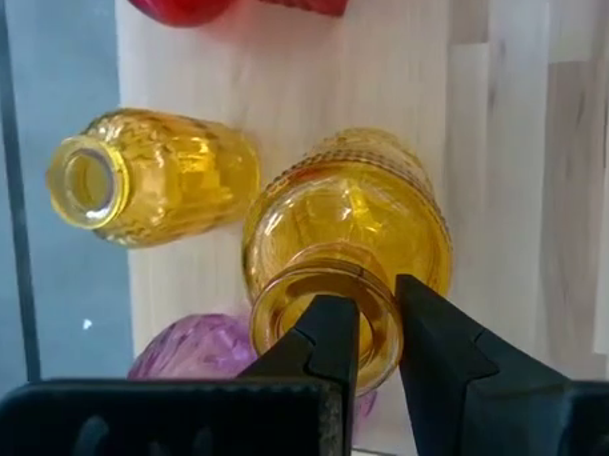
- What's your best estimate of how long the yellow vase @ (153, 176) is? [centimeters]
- About 10.1 cm.
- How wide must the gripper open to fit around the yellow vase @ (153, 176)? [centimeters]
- Best guess: 5.9 cm.
